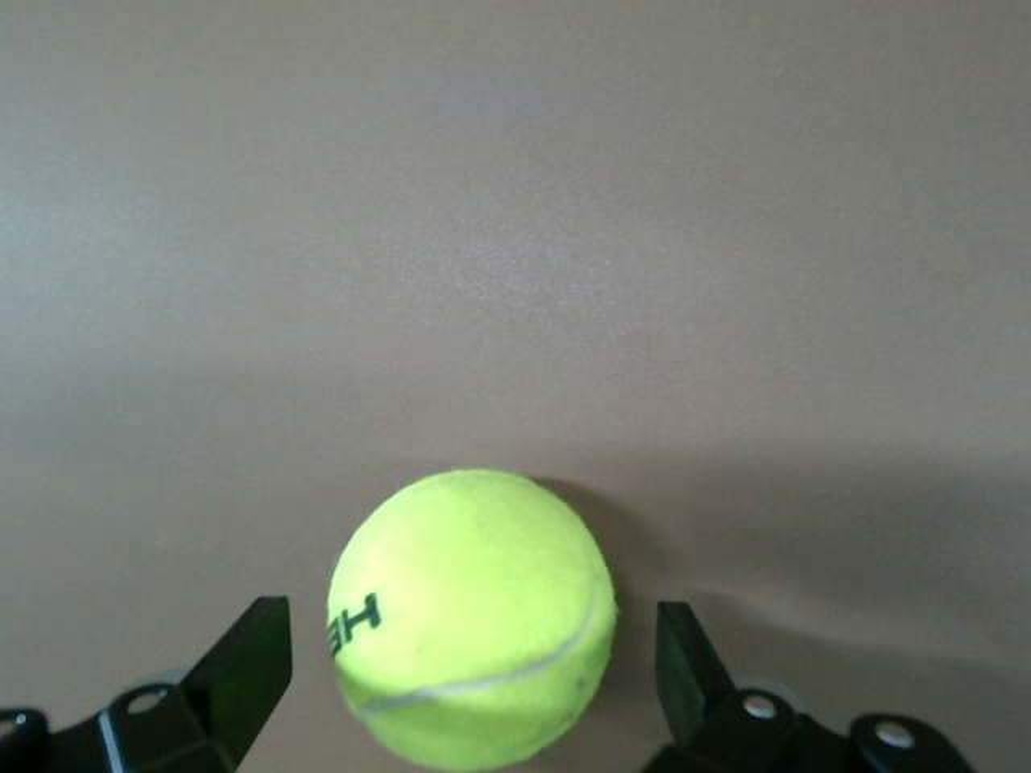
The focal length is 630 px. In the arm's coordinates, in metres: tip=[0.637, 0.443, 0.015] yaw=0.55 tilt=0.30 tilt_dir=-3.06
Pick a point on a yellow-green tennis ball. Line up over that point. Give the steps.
Yellow-green tennis ball: at (474, 607)
Going straight down, the gripper lands at: (478, 615)
Gap right in the picture ≈ 0.014 m
Gap up in the picture ≈ 0.016 m
Picture right, in the arm's axes = (cos(yaw), sin(yaw)) = (cos(0.55), sin(0.55)) = (0.853, 0.523)
Picture up, in the arm's axes = (-sin(yaw), cos(yaw)) = (-0.523, 0.853)
Move = gap right × picture right + gap up × picture up = 0.014 × (0.853, 0.523) + 0.016 × (-0.523, 0.853) = (0.004, 0.021) m
New position = tip + move = (0.637, 0.443) + (0.004, 0.021) = (0.641, 0.464) m
Distance to move = √(0.004² + 0.021²) = 0.021 m
Already lined up (within 0.02 m)? 0.021 ≥ 0.02, so no
